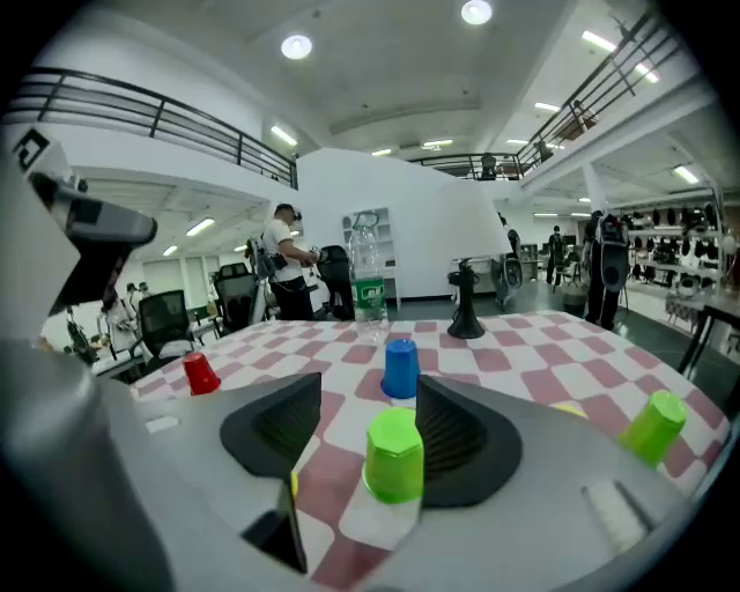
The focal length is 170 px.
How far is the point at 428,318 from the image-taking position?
7.341 feet

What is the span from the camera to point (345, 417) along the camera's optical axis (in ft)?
0.68

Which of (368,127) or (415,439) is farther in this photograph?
(368,127)

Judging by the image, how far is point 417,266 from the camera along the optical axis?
291.0 cm

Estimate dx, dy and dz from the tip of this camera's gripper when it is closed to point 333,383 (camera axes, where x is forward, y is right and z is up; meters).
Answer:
(0.178, -0.053, -0.111)

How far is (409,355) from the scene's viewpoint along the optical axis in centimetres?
22.6

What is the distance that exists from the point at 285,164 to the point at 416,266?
132.65 inches

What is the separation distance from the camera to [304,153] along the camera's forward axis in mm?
4603

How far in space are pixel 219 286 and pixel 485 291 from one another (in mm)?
3750

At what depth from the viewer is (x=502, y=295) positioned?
7.022 feet

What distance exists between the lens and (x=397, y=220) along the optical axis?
110.89 inches

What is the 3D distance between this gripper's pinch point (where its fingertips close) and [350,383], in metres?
0.21

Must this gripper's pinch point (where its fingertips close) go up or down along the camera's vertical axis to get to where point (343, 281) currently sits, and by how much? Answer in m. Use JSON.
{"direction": "up", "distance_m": 0.142}

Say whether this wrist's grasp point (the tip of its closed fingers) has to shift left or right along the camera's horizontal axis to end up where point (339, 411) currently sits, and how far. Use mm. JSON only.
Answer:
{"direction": "left", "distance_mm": 33}

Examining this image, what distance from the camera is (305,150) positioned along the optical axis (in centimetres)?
453.2

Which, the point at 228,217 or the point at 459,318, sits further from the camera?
the point at 228,217

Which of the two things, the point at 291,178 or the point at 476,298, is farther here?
the point at 291,178

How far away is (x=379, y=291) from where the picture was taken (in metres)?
0.41

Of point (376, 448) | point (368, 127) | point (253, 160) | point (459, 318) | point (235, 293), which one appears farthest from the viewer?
point (368, 127)

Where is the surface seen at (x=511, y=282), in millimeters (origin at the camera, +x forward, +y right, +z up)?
(2059, 2037, 111)

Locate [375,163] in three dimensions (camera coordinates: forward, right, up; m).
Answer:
(2.688, 0.135, 2.246)

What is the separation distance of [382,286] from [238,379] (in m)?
0.38

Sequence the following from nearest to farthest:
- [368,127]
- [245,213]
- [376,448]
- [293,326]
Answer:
[376,448], [293,326], [245,213], [368,127]

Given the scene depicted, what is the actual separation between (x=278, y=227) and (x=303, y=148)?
5184 millimetres

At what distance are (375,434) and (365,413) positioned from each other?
0.389 ft

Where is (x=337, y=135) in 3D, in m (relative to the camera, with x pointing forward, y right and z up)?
(4.499, -0.985, 4.997)

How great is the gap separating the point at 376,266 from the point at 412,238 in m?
2.67
